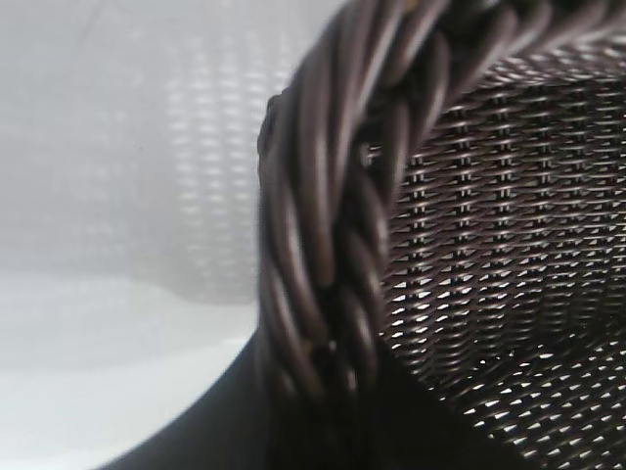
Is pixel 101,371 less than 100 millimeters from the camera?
No
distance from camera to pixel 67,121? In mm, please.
Somewhere near 200 millimeters.
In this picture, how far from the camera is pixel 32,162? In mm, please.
Looks like 199 millimeters.
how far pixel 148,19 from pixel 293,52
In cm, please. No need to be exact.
They're about 6 centimeters apart.
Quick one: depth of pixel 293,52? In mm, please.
229 millimeters, roughly.
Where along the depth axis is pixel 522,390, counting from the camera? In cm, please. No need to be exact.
Estimated at 23 centimeters.
